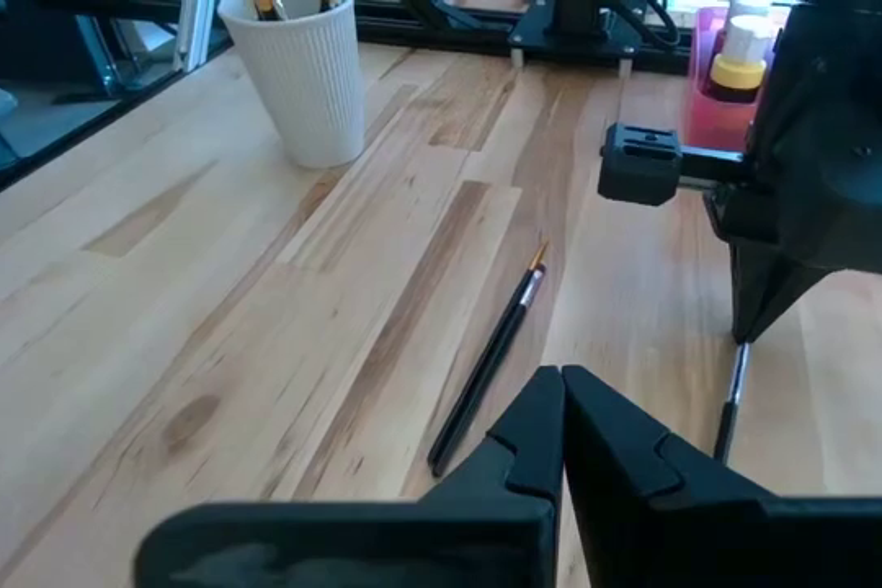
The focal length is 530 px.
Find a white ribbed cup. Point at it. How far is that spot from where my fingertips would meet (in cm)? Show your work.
Where the fingertips would meet: at (570, 384), depth ~ 10.9 cm
White ribbed cup: at (299, 51), depth ~ 32.6 cm
Forward = object depth - fingertip depth = 32.6 - 10.9 = 21.7 cm
Right of the fingertips ~ -14.6 cm
Down from the fingertips ~ -16.9 cm
Straight-line distance = sqrt(forward**2 + right**2 + down**2) = sqrt(21.7**2 + (-14.6)**2 + (-16.9)**2) = 31.1 cm
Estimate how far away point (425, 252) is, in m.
0.331
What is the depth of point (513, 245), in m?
0.335
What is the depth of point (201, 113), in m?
0.453
